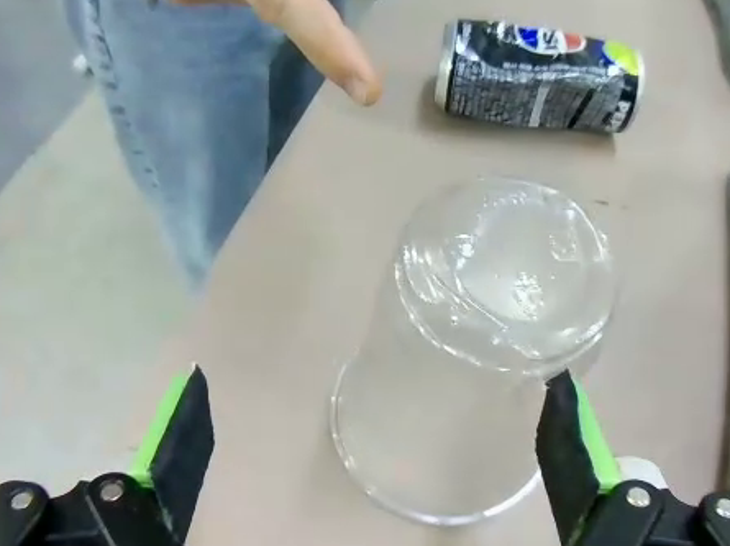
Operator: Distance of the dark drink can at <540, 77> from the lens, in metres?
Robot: About 0.288 metres from the camera.
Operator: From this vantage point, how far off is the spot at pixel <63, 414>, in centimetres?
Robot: 105.0 centimetres or so.
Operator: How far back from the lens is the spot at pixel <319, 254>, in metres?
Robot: 0.267 metres or so.
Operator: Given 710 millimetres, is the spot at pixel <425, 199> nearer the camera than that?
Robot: Yes.
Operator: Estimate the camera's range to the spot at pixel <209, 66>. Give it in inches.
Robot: Somewhere near 20.1 inches.
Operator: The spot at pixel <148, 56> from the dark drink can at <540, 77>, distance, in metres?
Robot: My estimate is 0.358 metres.
